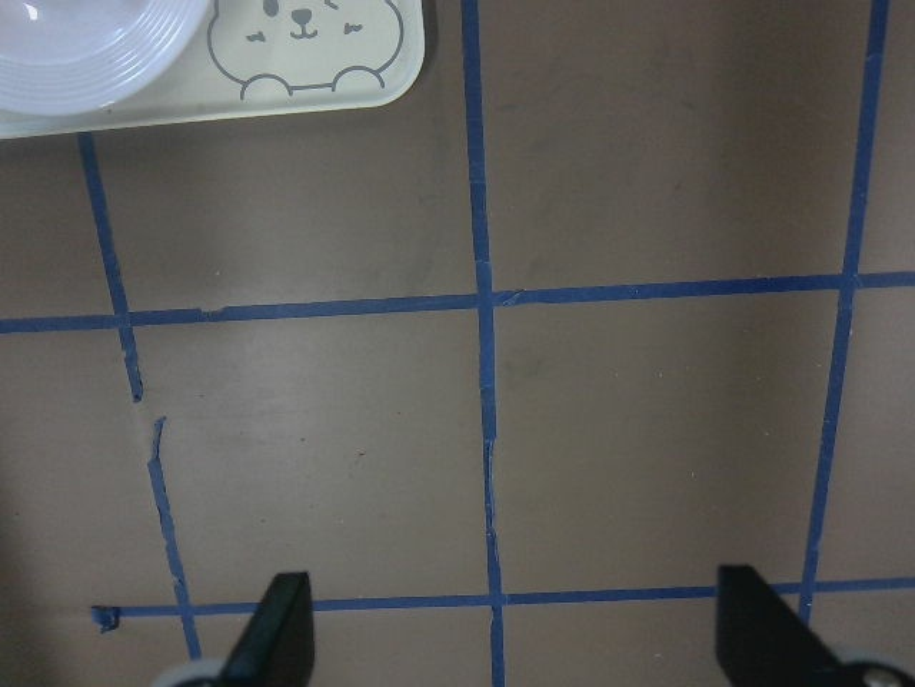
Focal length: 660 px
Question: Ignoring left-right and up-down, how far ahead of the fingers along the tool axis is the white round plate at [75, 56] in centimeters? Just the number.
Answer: 25.8

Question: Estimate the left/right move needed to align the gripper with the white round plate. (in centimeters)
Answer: 24.6 left

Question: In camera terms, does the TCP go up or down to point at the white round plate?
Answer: up

